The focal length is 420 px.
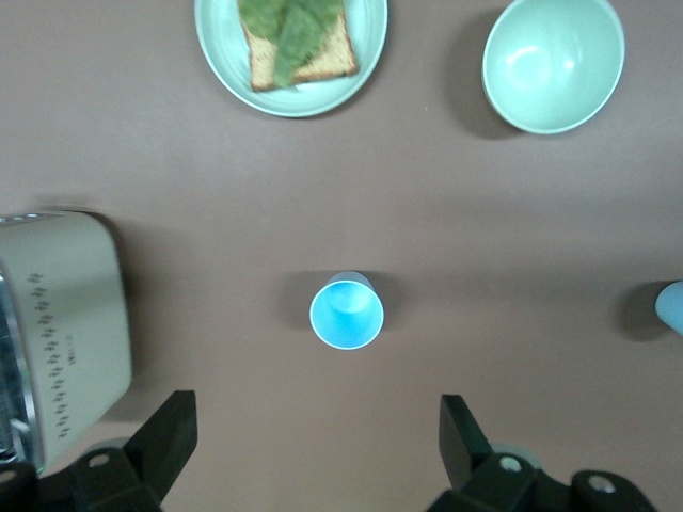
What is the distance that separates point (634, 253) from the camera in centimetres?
49.5

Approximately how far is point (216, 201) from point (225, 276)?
0.094m

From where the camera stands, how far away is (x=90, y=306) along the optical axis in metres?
0.443

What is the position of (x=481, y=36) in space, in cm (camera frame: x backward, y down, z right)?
(-44.8, -24.4, 14.9)

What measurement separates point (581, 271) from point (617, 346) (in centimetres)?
11.4

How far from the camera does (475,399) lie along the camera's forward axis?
54.4 centimetres

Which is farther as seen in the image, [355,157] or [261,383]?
[261,383]

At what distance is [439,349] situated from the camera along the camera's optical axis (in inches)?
20.86

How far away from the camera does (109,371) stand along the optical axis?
479 millimetres

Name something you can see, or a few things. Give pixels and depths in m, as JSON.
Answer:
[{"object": "bright cup", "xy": [346, 316], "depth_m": 0.504}]

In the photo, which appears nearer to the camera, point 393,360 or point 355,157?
point 355,157

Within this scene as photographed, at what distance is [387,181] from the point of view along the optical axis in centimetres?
48.5

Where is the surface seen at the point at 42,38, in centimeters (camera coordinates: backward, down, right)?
(-46.2, -24.9, -34.0)

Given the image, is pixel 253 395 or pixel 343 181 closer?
pixel 343 181

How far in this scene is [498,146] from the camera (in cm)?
47.2

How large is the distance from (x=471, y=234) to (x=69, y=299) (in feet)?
1.448

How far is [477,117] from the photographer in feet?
1.530

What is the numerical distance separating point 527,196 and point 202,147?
0.386 m
